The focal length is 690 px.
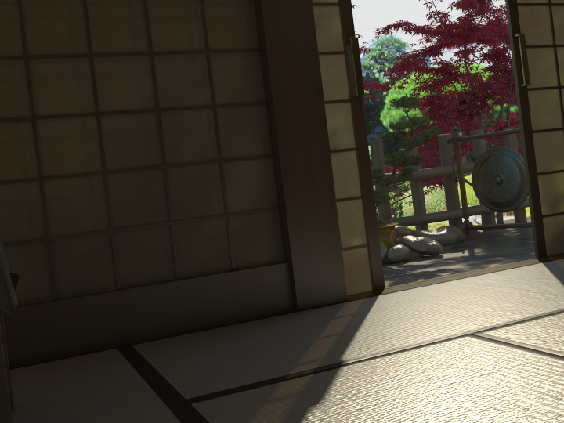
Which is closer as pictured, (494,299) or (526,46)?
(494,299)

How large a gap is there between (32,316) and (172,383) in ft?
2.99

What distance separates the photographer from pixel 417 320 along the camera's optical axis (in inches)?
104

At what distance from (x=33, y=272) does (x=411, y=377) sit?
1.69 m

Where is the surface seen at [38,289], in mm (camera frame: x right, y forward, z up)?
(-985, 2901, -315)

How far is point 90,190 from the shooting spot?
298 centimetres

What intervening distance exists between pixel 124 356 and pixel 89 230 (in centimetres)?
58

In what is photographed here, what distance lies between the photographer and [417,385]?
1.86m

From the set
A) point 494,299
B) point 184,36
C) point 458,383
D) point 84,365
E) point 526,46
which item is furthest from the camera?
point 526,46

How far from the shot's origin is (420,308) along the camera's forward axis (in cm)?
289

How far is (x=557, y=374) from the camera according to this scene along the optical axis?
5.86 feet

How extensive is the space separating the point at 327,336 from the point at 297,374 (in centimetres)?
48

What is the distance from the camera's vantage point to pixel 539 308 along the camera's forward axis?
2588 millimetres

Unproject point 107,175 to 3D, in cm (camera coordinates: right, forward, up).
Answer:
(-74, 300, 16)

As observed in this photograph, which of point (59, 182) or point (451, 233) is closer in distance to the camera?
point (59, 182)

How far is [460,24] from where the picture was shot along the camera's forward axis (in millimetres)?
7697

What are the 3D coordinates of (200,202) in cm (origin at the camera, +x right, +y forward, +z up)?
(-37, 314, 4)

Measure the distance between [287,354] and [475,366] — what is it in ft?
2.26

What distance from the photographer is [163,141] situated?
3.08 metres

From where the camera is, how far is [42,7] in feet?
9.56

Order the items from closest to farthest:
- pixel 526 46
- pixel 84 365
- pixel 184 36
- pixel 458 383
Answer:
pixel 458 383 → pixel 84 365 → pixel 184 36 → pixel 526 46

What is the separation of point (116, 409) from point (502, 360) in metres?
1.11

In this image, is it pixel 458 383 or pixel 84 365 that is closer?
pixel 458 383
